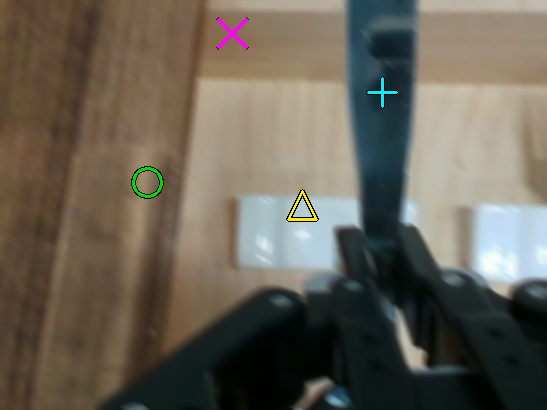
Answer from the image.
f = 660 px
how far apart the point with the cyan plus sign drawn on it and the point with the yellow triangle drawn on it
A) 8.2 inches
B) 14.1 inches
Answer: A
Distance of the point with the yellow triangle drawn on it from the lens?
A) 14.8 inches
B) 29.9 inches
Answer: A
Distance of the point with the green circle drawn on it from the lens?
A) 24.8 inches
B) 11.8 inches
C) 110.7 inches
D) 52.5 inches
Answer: B
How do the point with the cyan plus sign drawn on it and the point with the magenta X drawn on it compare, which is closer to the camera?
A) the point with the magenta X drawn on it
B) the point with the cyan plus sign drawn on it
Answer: B
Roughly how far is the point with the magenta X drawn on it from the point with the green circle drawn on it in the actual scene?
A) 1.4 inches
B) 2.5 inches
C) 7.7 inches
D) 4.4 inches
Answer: D
